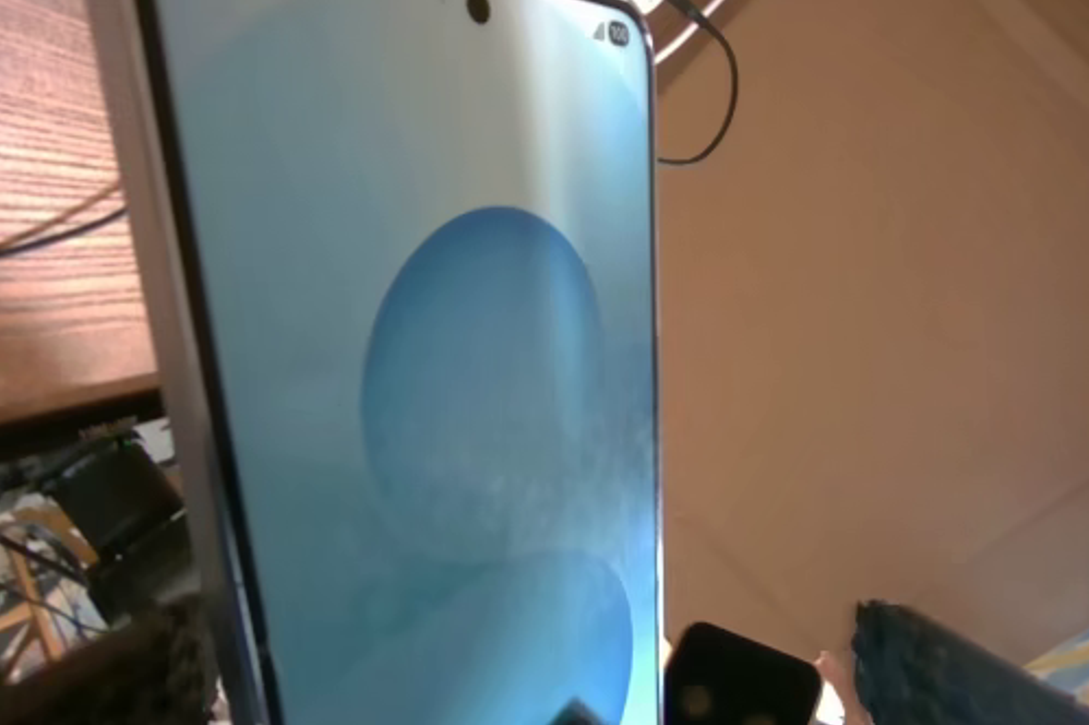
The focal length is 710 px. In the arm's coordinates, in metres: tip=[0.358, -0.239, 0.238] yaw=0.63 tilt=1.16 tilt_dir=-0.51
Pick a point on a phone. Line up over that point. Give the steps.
Phone: pixel (422, 381)
Spot straight below the gripper: (544, 632)
Error right in the image ~ 0.012 m (measured in the arm's xy plane; from this camera angle, the point appears left of the landing spot)
Error up in the image ~ 0.025 m
Image right, in the arm's axes = (cos(yaw), sin(yaw)) = (cos(0.63), sin(0.63)) = (0.808, 0.589)
Image up, in the arm's axes = (-sin(yaw), cos(yaw)) = (-0.589, 0.808)
Move = error right * image right + error up * image up = 0.012 * (0.808, 0.589) + 0.025 * (-0.589, 0.808) = (-0.005, 0.027) m
Target = tip + move = (0.358, -0.239) + (-0.005, 0.027) = (0.353, -0.212) m
Distance to move = sqrt((-0.005)**2 + 0.027**2) = 0.027 m
Already lined up (within 0.02 m)? 0.027 >= 0.02, so no
